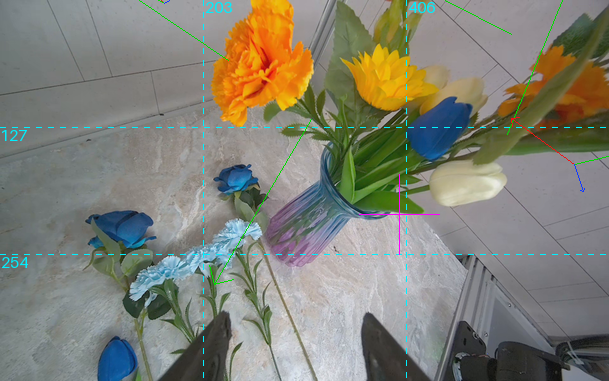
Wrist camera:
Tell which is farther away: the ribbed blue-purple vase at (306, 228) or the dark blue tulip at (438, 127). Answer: the ribbed blue-purple vase
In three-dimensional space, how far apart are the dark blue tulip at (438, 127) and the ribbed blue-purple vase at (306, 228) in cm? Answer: around 19.2 centimeters
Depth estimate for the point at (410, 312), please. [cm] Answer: around 44.3 centimeters
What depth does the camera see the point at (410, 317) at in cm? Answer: around 43.9 centimeters
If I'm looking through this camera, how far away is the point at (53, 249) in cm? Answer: around 27.4 centimeters
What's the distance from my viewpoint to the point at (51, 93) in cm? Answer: around 30.9 centimeters
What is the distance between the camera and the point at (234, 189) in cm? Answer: around 36.8 centimeters
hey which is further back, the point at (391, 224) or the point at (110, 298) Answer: the point at (391, 224)
